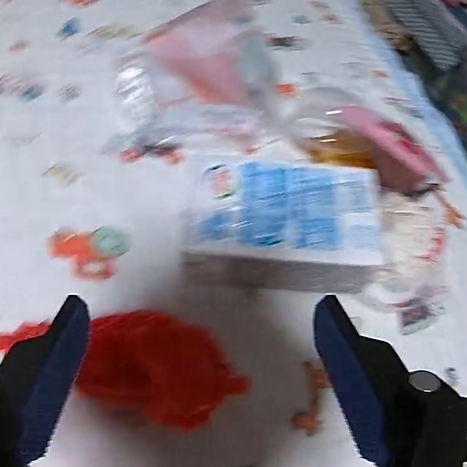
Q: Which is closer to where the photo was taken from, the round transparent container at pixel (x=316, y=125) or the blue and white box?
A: The blue and white box
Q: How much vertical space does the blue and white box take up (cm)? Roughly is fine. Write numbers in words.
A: Six centimetres
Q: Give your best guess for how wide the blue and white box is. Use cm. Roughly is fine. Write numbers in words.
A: Seven centimetres
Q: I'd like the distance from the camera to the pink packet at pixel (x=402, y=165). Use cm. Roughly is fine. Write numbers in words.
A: Twenty-three centimetres
